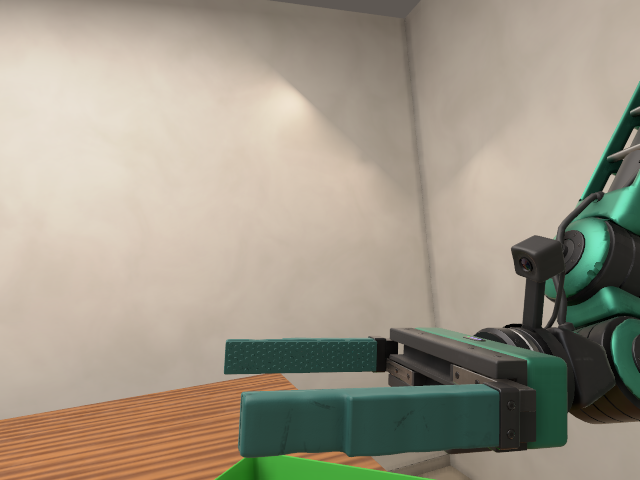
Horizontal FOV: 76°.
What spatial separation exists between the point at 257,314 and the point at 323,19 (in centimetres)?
160.9

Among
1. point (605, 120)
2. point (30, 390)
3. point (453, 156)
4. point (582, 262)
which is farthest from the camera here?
point (453, 156)

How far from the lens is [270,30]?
2135 mm

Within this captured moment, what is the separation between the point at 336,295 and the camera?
2.14 meters

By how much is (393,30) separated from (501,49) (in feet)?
2.73

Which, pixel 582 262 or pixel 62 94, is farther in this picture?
pixel 62 94

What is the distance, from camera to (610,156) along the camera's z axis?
406mm

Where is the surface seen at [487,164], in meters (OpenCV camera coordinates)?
(0.756, -0.341, 1.864)

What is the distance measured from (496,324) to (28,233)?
2056mm

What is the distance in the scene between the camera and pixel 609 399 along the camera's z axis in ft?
0.94

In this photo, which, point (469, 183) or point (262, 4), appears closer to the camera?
point (469, 183)

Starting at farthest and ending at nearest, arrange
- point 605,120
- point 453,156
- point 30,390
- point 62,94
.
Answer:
point 453,156 → point 62,94 → point 30,390 → point 605,120

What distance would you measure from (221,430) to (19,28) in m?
1.86

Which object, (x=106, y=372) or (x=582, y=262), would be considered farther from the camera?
(x=106, y=372)

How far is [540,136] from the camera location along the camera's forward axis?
1591mm

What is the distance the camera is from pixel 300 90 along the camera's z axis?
2.16 m

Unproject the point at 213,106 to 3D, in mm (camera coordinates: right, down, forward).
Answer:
(-517, -648, 2005)

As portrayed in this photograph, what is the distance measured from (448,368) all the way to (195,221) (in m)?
1.79

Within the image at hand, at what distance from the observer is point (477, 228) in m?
1.95

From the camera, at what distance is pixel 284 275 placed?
80.84 inches

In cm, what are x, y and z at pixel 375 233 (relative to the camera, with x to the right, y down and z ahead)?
(30.1, -3.5, 224.0)

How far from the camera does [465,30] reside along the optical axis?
1.94 m

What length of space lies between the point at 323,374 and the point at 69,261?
4.171ft
